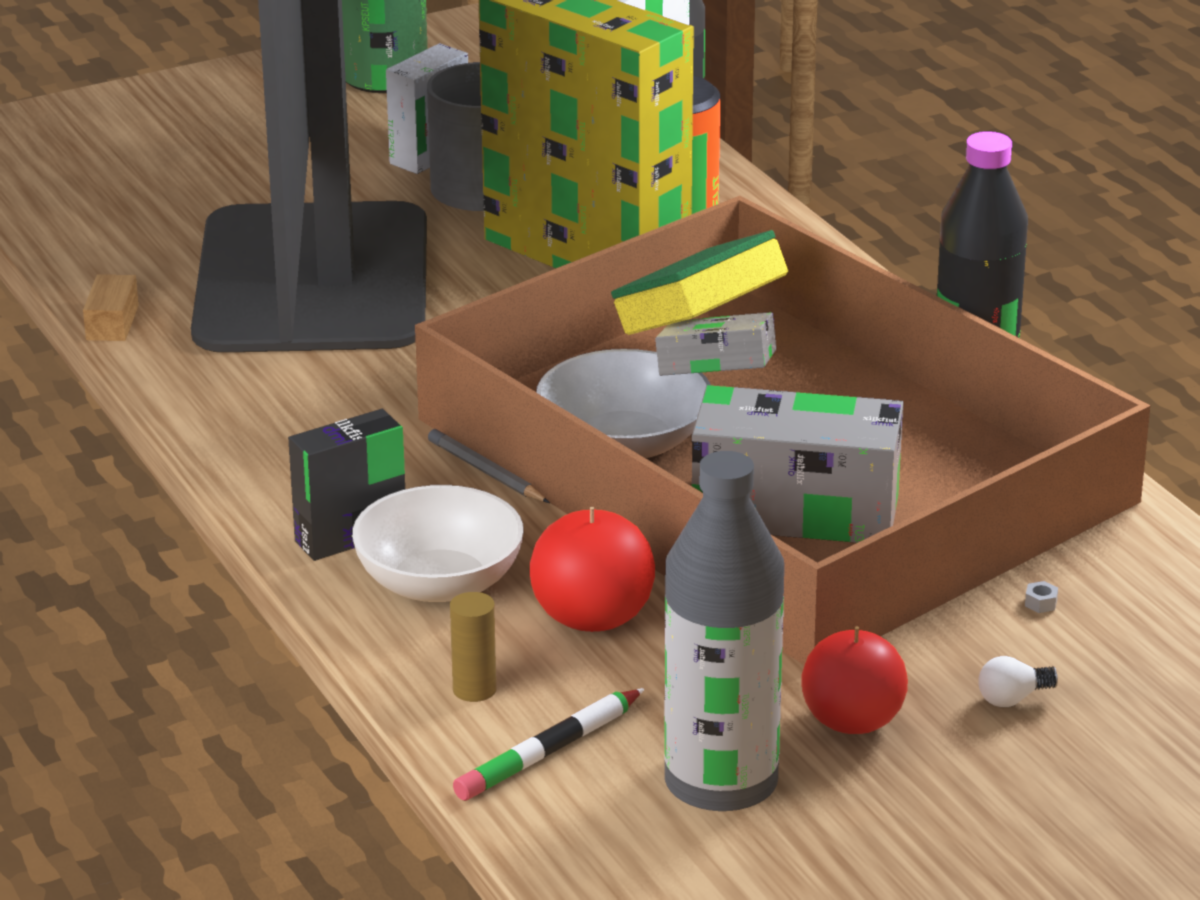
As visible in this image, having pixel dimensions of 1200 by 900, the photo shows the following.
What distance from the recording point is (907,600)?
206.9 cm

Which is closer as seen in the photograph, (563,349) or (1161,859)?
(1161,859)

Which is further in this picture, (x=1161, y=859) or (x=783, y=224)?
(x=783, y=224)

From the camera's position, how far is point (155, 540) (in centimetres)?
333.8

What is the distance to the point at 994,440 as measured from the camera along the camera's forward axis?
226.2 centimetres

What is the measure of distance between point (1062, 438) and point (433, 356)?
0.43 meters

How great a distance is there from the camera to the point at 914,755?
1960 mm

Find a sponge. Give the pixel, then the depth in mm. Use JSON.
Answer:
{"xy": [699, 282], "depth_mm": 2255}

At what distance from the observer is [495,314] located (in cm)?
229.7

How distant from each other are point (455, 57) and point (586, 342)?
1.155 ft

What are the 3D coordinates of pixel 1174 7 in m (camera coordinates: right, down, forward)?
(0.777, -0.599, 4.461)

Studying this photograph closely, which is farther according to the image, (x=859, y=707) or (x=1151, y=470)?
(x=1151, y=470)

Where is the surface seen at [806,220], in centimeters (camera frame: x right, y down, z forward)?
(16.0, -17.7, 255.0)

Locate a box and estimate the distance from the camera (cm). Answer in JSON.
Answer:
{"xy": [342, 478], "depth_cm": 212.3}

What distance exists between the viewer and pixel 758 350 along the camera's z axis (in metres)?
2.20

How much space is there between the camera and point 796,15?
384.2cm

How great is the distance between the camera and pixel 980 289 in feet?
7.43

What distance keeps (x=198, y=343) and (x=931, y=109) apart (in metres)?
1.98

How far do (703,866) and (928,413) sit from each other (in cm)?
52.5
